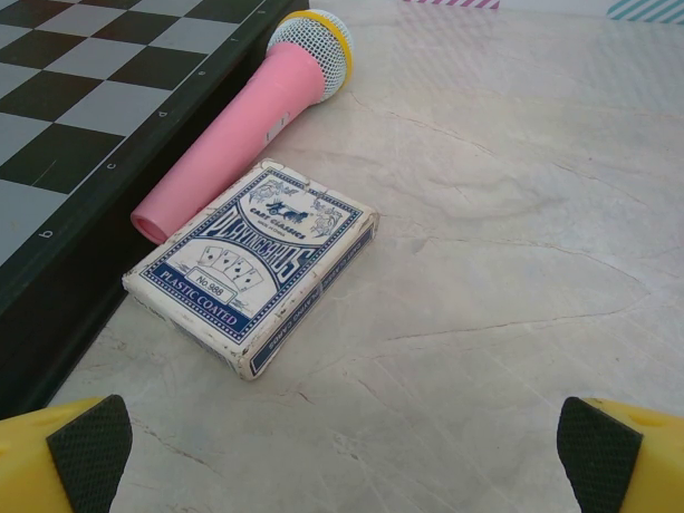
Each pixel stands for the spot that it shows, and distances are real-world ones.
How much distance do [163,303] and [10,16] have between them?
0.250 m

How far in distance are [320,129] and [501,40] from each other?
0.182 meters

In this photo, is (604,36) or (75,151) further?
(604,36)

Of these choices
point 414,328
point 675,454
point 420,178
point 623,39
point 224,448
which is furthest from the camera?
point 623,39

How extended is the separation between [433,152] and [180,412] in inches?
7.35

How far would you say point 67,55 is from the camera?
0.244 m

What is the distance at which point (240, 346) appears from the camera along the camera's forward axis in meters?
0.155

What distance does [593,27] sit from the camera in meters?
0.356

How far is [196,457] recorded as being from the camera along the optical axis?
148mm

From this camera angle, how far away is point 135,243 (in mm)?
190

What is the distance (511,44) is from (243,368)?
0.319m

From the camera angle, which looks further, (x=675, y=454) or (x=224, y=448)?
(x=224, y=448)

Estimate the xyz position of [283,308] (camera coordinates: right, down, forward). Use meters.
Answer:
(-0.022, 0.020, 0.165)

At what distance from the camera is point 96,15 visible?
0.277 meters

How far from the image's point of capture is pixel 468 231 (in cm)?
21.4

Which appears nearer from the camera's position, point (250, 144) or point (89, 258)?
point (89, 258)

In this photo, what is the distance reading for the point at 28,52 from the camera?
0.807ft

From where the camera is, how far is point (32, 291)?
0.482ft

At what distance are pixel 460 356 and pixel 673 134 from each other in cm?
21.3

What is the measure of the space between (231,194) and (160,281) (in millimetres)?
53

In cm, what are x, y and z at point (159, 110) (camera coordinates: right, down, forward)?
(-8.8, -7.0, 20.9)

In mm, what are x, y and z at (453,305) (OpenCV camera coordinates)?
(48, 21, 187)

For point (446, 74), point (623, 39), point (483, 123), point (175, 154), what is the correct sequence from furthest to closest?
point (623, 39)
point (446, 74)
point (483, 123)
point (175, 154)
